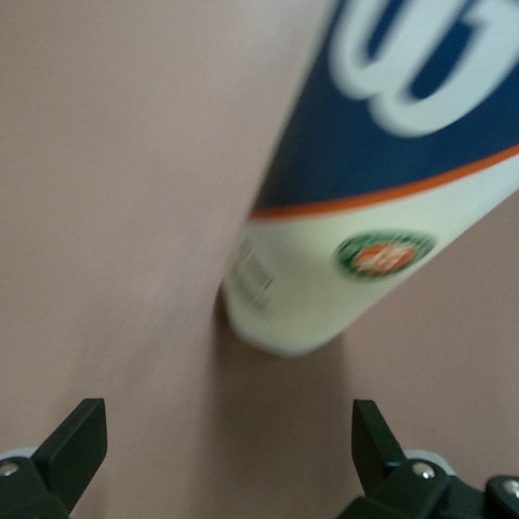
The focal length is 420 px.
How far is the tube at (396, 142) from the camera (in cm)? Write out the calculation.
Physical size ≈ 6.6 cm
Edges: (319, 46), (466, 229)
Size in pixels = √((466 − 319)² + (229 − 46)²) = 235 px
Depth = focal length × physical size ÷ size in pixels = 420 × 6.6 ÷ 235 = 11.8 cm
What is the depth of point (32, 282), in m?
0.22
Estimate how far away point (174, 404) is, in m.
0.20
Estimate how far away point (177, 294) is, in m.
0.23
